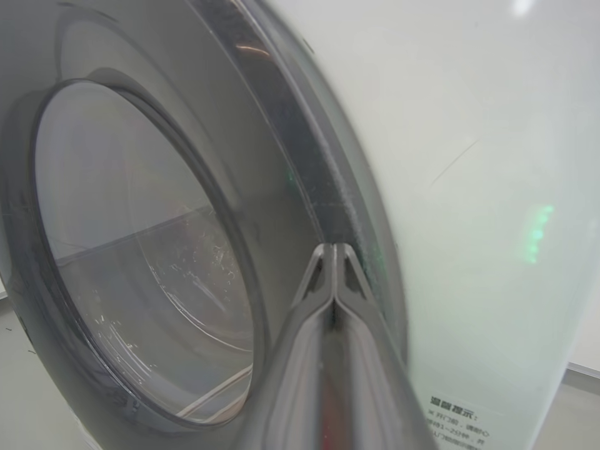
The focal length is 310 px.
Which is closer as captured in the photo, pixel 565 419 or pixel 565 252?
pixel 565 252

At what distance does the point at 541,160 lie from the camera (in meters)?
0.100

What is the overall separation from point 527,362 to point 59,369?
0.409m

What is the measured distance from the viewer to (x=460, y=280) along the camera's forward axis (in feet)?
0.372

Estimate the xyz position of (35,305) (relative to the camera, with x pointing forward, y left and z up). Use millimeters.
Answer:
(319, 273, -83)

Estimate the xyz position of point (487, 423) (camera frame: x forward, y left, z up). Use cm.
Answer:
(12.0, -8.2, -8.7)

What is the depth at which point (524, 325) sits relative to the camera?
110mm

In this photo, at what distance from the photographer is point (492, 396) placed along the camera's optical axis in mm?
117

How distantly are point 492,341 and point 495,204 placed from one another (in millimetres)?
55

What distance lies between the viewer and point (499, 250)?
0.354 ft

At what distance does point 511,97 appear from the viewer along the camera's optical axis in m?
0.100

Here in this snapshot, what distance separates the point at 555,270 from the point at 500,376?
4.9 centimetres

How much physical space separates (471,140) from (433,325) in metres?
0.073

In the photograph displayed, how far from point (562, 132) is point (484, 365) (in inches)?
3.62

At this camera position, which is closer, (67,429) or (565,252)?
(565,252)

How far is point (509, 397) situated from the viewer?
0.378ft

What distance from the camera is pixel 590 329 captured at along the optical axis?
0.592m

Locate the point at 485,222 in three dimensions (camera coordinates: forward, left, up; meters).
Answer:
(0.108, -0.068, 0.001)

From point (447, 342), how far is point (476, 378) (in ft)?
0.069

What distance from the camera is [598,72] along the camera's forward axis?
0.089m
